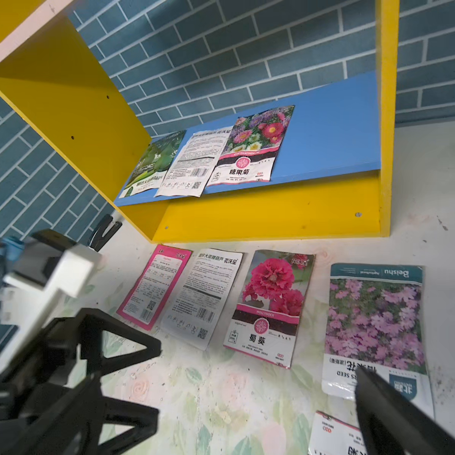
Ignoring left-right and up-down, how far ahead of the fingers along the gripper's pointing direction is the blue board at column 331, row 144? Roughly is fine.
Approx. 30 cm.
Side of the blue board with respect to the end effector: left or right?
Right.
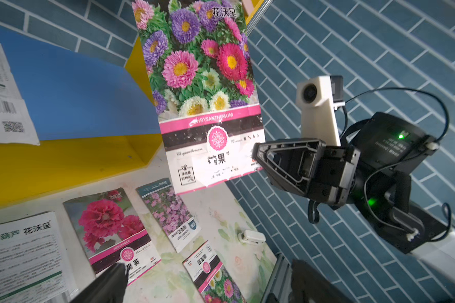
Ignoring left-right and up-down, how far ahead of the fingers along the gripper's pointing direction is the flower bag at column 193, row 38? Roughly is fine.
Approx. 15 cm.
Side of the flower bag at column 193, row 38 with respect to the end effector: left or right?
Left.
